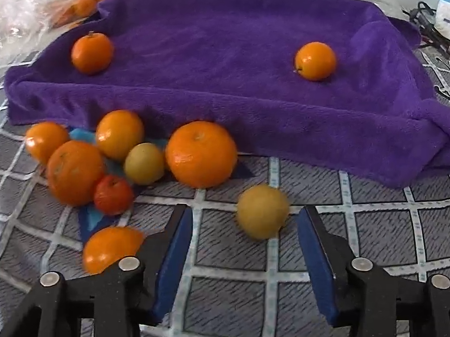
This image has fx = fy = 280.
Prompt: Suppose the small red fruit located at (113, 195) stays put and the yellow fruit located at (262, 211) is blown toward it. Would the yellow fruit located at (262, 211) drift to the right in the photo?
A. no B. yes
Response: A

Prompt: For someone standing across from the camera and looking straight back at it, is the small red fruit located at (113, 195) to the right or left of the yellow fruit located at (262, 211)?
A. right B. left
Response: A

